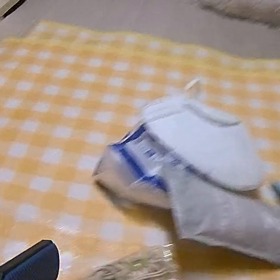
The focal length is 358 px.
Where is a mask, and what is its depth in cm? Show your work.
Location: (207, 142)
Opposite edges: (154, 102), (264, 177)
Span in pixels = sqrt((264 - 154)^2 + (177 - 102)^2) = 133 px
Real span: about 13.0 cm
Distance from the camera = focal length * real span / span in pixels = 358 * 13.0 / 133 = 35.0 cm
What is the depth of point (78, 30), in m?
0.56
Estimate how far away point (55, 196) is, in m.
0.32
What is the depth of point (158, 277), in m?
0.24
